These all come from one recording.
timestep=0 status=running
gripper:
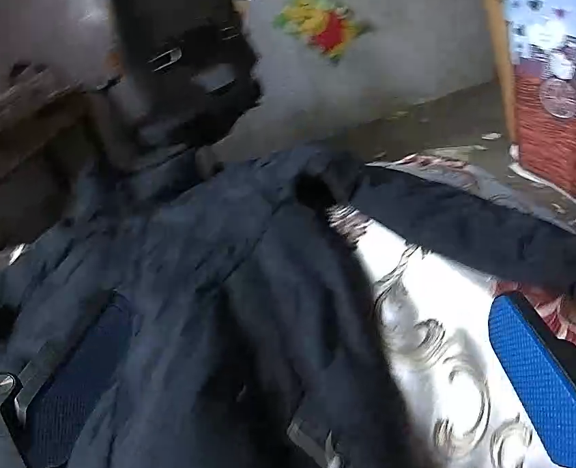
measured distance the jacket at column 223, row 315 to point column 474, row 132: 154 cm
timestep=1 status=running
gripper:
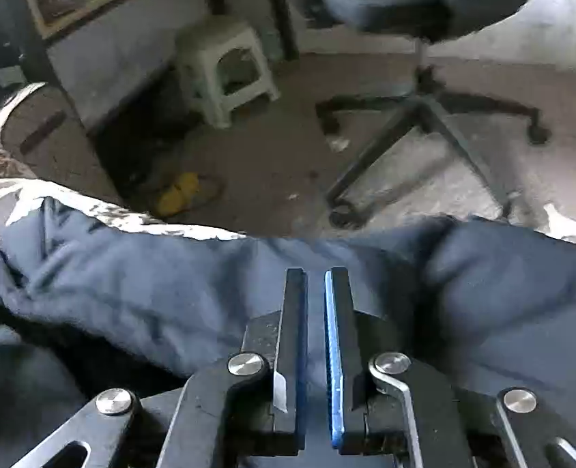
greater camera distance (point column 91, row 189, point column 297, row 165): point column 297, row 165
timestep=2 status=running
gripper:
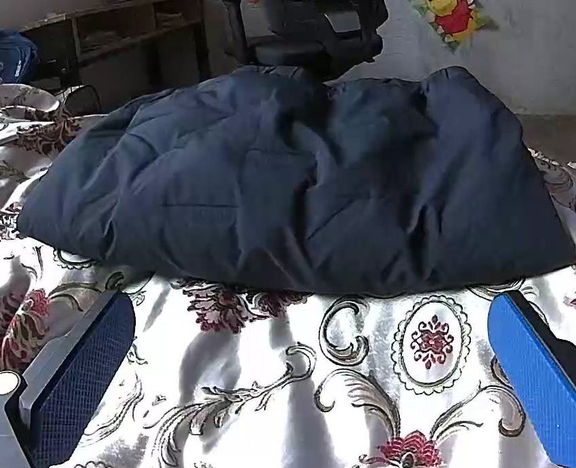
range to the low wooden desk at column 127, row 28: 129 cm
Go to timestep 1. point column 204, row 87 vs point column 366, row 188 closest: point column 366, row 188
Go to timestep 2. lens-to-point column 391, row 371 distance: 29 cm
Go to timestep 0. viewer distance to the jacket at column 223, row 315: 35 cm
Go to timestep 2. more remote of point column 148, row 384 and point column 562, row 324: point column 148, row 384
